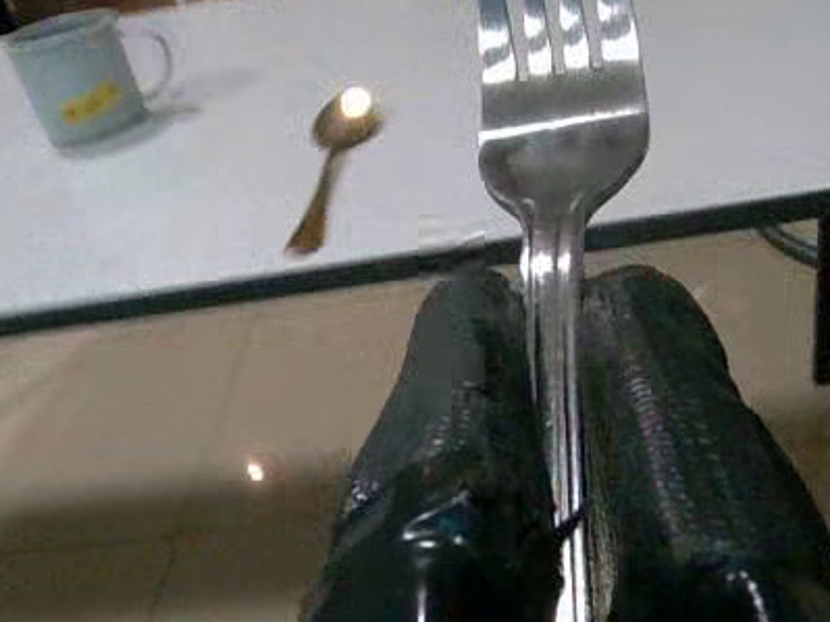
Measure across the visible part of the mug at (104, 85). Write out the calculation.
True size ≈ 9.6 cm
Opposite edges: (71, 12), (124, 127)
Apparent size = √((124 - 71)² + (127 - 12)²) = 127 px
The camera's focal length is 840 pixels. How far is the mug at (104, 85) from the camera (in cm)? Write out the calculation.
Depth = focal length · true size / apparent size = 840 · 9.6 / 127 = 63.5 cm
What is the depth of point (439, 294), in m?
0.10
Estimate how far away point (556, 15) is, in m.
0.14
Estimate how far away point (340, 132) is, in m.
0.55
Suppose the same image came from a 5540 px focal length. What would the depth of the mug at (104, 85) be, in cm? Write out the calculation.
Depth = focal length · true size / apparent size = 5540 · 9.6 / 127 = 418.8 cm
